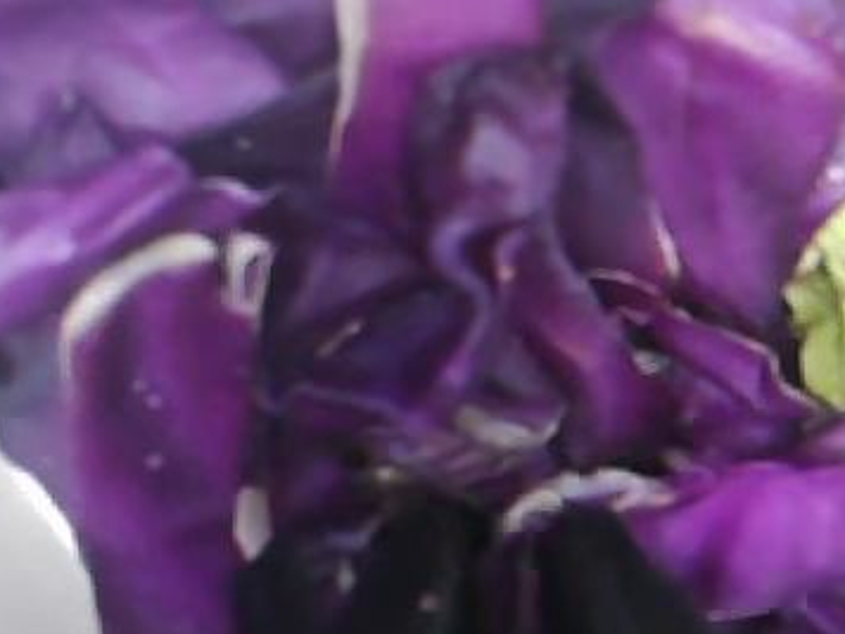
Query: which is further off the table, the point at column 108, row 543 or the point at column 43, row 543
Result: It's the point at column 108, row 543.
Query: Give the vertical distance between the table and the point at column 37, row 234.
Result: Its height is 3.9 cm.
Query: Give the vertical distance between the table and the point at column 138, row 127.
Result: It's 3.0 cm up.
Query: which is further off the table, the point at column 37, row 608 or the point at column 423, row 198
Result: The point at column 423, row 198 is higher.
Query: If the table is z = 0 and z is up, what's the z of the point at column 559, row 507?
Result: It's 1.9 cm up.
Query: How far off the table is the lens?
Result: The camera is at 11.5 cm.
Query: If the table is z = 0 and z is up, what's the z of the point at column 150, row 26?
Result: Its height is 2.7 cm.
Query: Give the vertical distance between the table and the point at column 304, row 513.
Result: Its height is 2.5 cm.
